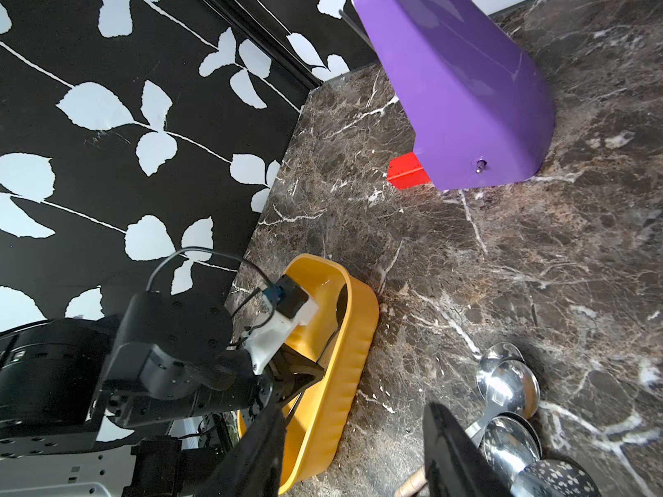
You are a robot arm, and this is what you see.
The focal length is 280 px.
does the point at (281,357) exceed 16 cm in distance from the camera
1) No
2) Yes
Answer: 2)
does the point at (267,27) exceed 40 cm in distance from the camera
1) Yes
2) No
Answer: 1)
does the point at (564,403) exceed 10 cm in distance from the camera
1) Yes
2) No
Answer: 1)
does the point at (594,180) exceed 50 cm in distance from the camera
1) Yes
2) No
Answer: 2)
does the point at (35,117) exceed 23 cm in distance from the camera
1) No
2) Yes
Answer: 2)
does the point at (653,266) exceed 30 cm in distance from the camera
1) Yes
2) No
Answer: 2)
